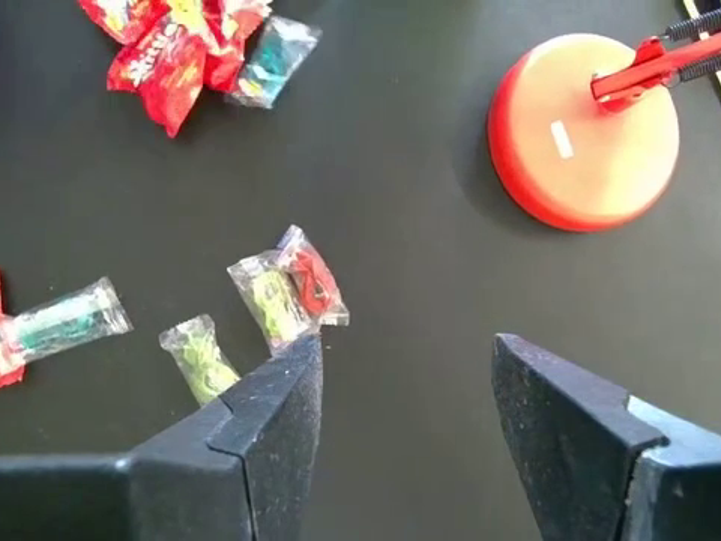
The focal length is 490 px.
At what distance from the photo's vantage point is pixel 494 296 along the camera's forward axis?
0.362 meters

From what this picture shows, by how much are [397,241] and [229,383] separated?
0.152m

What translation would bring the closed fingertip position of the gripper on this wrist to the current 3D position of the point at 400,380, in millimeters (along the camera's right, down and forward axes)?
(16, 60, 237)

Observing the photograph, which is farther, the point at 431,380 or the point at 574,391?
the point at 431,380

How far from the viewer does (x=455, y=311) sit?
0.356 metres

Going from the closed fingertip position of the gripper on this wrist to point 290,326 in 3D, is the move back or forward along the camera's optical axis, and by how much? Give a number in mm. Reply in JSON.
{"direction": "forward", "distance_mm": 222}

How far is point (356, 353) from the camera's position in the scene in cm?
34.3

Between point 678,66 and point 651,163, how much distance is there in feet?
0.289

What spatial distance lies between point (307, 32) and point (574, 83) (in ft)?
0.649

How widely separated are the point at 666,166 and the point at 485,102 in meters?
0.144

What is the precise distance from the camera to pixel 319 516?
33.2 centimetres

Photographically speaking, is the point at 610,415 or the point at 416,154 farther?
the point at 416,154

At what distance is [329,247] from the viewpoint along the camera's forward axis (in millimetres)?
345

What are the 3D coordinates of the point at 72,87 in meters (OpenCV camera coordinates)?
(-0.191, -0.121, 0.324)

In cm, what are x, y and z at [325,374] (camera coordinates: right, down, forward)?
(-2.4, 7.2, 33.9)

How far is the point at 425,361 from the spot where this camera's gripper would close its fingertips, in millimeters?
248

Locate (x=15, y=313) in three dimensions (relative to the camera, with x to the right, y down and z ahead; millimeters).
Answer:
(-219, 27, 310)

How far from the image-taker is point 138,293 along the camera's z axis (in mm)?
322

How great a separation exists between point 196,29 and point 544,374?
1.062ft

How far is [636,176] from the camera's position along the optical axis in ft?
1.164

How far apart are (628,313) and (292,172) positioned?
28.1cm

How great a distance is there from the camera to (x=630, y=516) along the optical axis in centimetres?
6.0

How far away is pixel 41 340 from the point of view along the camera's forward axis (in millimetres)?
305

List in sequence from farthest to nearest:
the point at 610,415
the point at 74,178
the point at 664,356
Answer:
the point at 664,356
the point at 74,178
the point at 610,415

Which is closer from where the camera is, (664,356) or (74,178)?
(74,178)

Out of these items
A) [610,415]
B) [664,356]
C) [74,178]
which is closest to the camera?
[610,415]

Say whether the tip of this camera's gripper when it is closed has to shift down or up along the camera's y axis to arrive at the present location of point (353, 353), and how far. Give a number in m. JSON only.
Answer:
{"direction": "down", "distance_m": 0.040}
